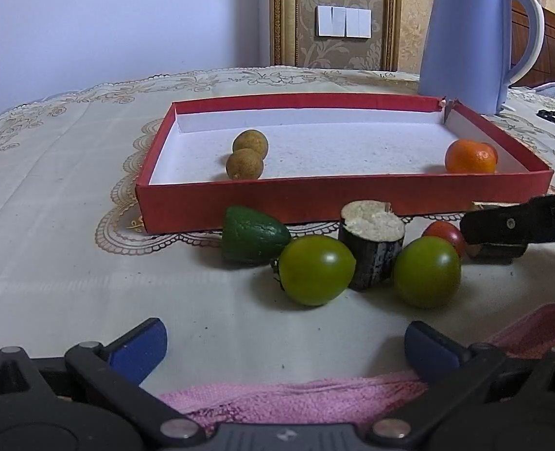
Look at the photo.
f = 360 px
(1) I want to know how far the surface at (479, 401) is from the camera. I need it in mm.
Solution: 70 millimetres
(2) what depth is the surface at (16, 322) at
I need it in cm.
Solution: 14.9 centimetres
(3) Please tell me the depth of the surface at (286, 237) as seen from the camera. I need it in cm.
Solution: 18.6 centimetres
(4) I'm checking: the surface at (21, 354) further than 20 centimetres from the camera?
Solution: no
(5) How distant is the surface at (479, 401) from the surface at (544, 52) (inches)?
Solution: 66.7 inches
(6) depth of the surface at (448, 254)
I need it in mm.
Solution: 153 millimetres
